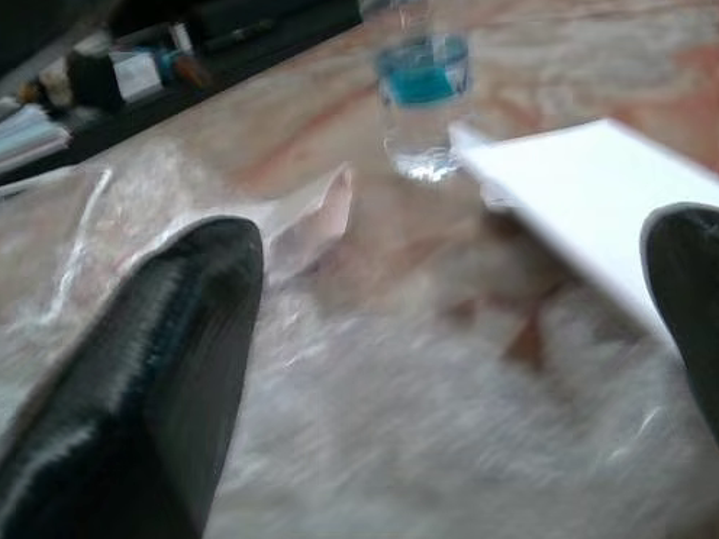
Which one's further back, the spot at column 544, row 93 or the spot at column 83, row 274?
The spot at column 544, row 93.
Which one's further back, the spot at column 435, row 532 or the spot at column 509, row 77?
The spot at column 509, row 77.
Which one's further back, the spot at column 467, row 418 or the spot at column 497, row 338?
The spot at column 497, row 338.
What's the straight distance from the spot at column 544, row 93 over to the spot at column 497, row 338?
Looks like 24.8 centimetres.
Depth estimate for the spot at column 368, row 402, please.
Close to 19.6 centimetres.
